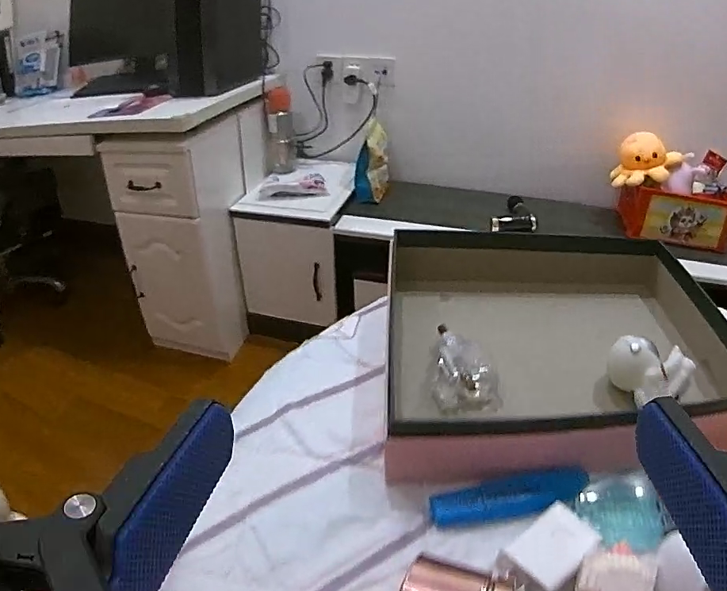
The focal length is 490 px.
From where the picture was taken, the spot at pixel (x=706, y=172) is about 1.1 m away.
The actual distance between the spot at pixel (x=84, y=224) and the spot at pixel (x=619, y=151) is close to 2.2 m.
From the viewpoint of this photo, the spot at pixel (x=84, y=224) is 2.0 m away.
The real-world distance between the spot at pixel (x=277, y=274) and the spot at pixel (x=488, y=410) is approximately 1.1 m.
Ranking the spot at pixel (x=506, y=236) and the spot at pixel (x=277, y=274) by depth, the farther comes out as the spot at pixel (x=277, y=274).
